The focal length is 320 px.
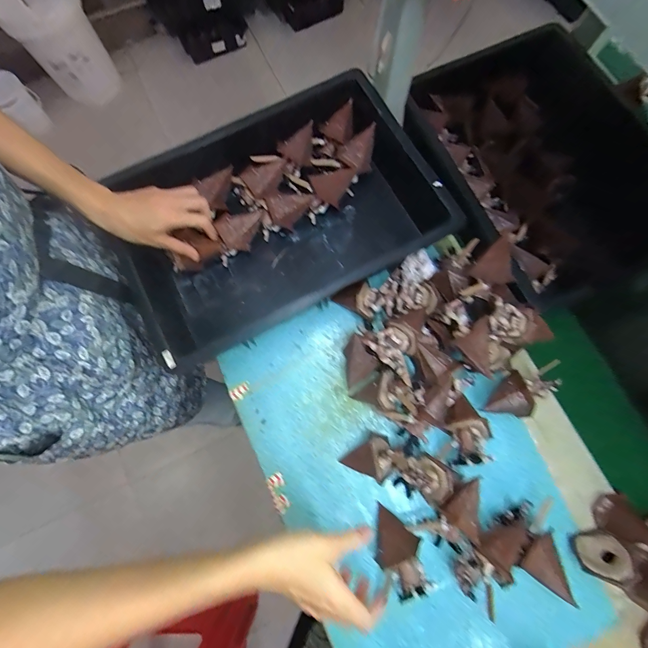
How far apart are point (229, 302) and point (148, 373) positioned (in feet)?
0.532

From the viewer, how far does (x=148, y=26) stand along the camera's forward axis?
1.354m

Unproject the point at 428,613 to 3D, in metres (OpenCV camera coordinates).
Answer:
(0.139, 0.387, 0.423)

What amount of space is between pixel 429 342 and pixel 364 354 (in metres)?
0.097

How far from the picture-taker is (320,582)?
289mm

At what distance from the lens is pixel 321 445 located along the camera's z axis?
46.8 cm

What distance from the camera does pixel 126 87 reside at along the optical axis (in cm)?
142.8

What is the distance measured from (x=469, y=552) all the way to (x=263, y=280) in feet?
1.564

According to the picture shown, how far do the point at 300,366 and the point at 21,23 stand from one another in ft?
5.342

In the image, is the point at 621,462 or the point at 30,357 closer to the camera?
the point at 30,357

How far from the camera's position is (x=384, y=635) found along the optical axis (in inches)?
16.34

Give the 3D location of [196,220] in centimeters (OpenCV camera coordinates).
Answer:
(-17.7, -14.3, 43.9)

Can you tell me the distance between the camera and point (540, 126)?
0.528 m

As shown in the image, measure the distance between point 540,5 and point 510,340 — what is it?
1783 mm

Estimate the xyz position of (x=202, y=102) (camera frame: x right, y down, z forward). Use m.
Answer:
(-0.570, -1.033, 1.485)

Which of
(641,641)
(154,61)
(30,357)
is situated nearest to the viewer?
(30,357)

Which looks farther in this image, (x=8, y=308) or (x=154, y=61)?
(x=154, y=61)

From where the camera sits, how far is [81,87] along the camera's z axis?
1.269 m

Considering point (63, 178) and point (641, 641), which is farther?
point (641, 641)

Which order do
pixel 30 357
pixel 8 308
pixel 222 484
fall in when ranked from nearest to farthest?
pixel 8 308
pixel 30 357
pixel 222 484

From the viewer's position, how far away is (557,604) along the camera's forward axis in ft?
1.346

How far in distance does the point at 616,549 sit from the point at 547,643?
0.148m

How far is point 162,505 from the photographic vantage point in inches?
43.67
